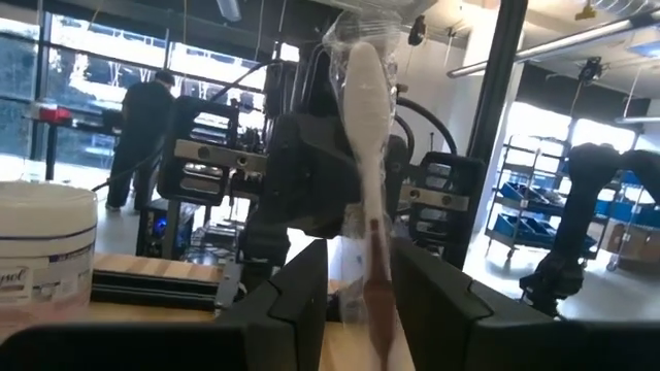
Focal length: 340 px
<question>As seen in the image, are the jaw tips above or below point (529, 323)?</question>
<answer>The jaw tips appear above point (529, 323) in the image.</answer>
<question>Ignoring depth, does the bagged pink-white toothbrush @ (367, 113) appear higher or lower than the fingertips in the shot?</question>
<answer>In the shot, the bagged pink-white toothbrush @ (367, 113) appears higher than the fingertips.</answer>
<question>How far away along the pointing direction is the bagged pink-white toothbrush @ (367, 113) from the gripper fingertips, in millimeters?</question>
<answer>Something like 15 mm.</answer>
